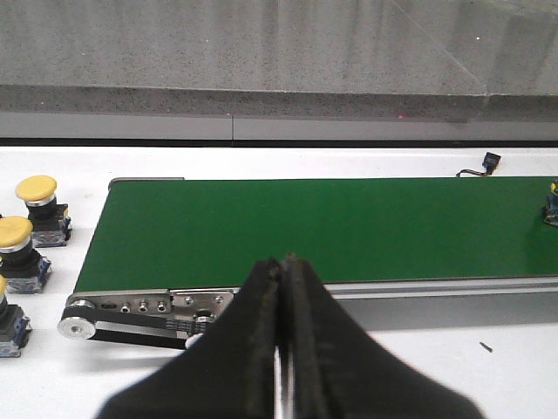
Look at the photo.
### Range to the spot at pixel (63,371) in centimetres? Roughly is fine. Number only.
36

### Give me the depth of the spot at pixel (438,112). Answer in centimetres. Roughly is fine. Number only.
64

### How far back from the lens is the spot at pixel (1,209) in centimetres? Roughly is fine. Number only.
52

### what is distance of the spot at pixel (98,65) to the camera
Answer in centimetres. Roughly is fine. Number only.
63

